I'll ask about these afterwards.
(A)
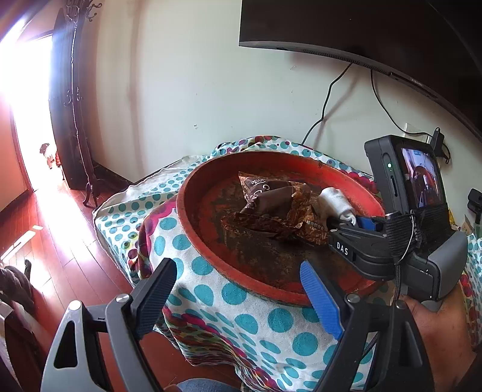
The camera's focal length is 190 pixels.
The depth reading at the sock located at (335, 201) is 22.1 centimetres.
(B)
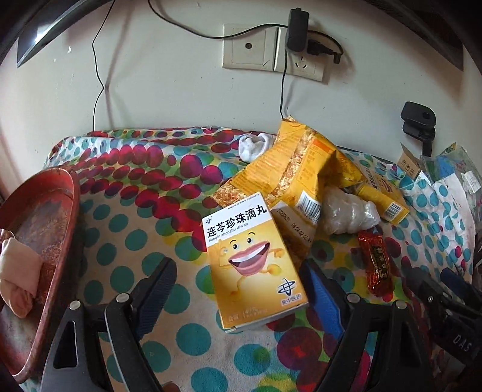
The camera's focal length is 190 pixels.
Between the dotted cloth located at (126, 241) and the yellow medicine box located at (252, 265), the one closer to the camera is the yellow medicine box.
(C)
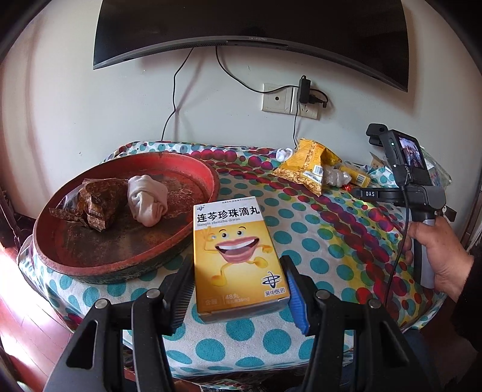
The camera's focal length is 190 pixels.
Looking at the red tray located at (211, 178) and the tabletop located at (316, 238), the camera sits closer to the tabletop.
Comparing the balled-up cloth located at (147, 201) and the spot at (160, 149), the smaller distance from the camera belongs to the balled-up cloth located at (147, 201).
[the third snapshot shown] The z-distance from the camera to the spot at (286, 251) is 21.7 centimetres.
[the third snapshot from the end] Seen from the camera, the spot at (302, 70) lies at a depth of 41.2 centimetres.
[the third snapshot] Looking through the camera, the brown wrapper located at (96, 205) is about 18.6 centimetres away.
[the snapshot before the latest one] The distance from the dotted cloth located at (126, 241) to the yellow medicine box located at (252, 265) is 12.5 centimetres.
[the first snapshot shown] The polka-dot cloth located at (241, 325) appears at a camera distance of 15.2 centimetres.
